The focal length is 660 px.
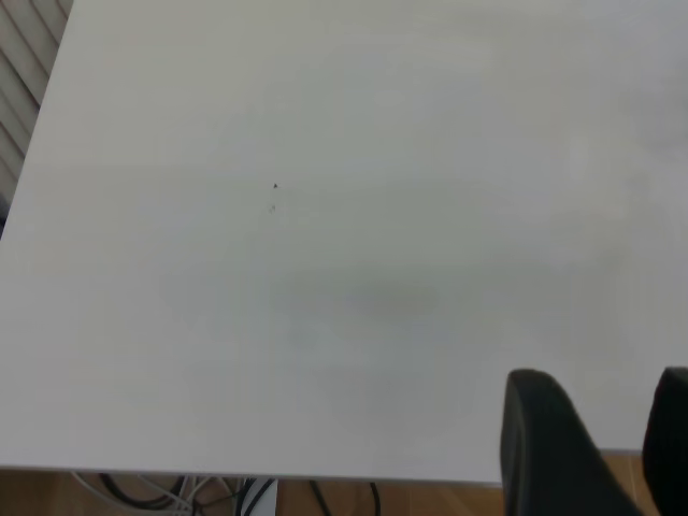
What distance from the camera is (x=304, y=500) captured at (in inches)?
48.17

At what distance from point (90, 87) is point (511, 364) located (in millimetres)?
449

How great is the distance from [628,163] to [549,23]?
172 millimetres

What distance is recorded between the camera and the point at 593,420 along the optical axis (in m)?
0.47

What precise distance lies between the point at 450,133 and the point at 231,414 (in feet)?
1.00

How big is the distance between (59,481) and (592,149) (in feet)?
3.92

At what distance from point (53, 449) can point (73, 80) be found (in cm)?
34.2

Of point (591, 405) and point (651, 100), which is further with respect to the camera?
point (651, 100)

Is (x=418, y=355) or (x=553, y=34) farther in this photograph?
(x=553, y=34)

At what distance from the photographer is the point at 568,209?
552 millimetres

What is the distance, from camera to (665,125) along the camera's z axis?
58.8 cm

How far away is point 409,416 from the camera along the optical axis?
47.7 centimetres

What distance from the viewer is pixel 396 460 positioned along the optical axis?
46.4 cm

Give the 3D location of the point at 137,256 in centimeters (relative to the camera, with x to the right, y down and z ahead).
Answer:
(-17.4, -0.8, 53.7)

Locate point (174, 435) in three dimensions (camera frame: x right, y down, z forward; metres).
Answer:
(-0.126, 0.122, 0.473)

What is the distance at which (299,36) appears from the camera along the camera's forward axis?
0.64 meters

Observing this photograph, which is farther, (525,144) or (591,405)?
(525,144)

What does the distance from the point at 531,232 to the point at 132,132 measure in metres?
0.36

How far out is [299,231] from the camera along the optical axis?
54.5 cm

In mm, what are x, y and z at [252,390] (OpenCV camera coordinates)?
(-73, 92, 487)

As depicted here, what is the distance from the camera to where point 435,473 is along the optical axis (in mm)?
460
